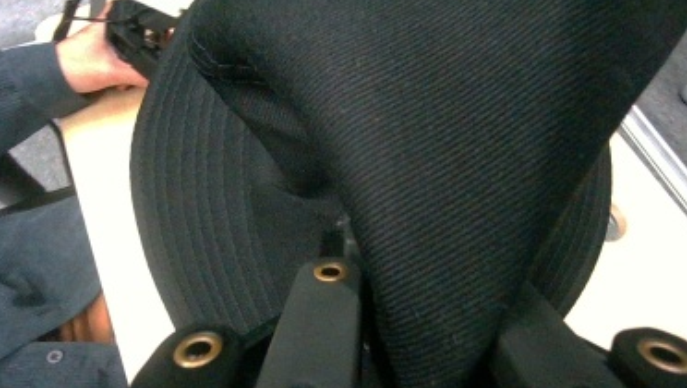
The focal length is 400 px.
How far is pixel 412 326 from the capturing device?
66 millimetres

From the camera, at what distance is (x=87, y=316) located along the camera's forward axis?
1.463 feet

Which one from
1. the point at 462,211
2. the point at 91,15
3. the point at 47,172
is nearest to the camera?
the point at 462,211

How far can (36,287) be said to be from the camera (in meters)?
0.45

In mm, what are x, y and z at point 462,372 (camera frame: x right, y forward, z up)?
(19, 65, -29)

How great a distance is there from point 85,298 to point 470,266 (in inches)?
19.79

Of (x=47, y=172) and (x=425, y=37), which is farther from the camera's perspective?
(x=47, y=172)

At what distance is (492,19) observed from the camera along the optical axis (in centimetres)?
6.4

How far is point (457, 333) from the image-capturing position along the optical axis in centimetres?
6.4

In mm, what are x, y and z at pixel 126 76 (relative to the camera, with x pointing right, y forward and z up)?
(-236, 436, 128)

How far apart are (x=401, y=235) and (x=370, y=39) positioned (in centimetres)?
3.4

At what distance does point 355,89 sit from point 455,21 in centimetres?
2.0

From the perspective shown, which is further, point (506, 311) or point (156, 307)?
point (156, 307)

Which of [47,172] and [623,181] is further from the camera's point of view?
[47,172]

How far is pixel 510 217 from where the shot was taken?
0.06 meters

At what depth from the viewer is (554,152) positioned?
0.203 ft

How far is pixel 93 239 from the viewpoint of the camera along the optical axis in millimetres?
429

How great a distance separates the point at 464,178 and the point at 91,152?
20.14 inches

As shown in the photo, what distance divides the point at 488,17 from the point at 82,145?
0.52 metres

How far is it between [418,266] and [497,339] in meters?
0.02

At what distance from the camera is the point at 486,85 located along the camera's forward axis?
6.3 centimetres

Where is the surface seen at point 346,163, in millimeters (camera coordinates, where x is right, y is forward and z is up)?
(1, 70, 5)

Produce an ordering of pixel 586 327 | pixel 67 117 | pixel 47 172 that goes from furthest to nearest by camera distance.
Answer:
pixel 47 172 > pixel 67 117 > pixel 586 327
